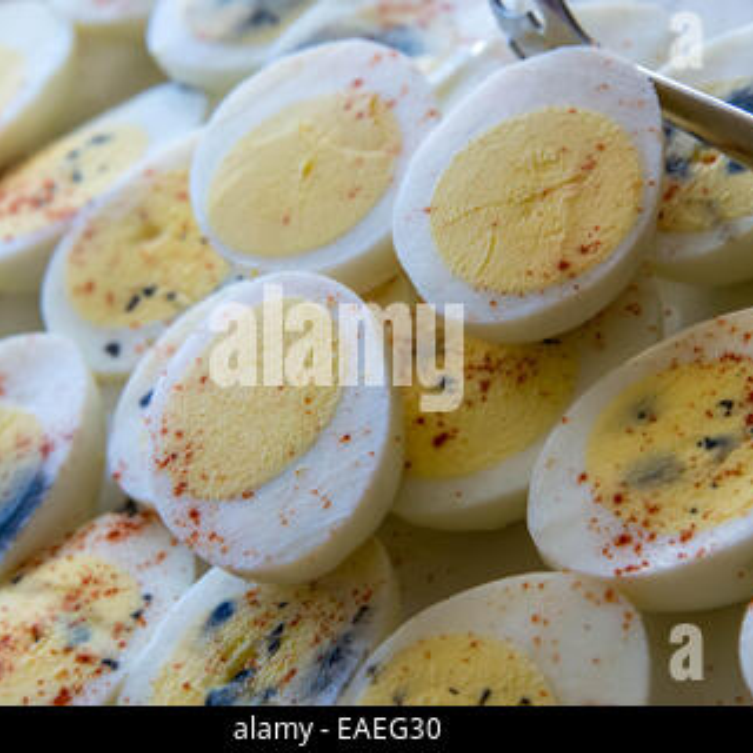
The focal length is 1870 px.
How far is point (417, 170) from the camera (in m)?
0.297
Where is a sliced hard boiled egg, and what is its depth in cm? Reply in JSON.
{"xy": [276, 431], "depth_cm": 28.5}
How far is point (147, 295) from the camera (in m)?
0.340
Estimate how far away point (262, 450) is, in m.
0.285
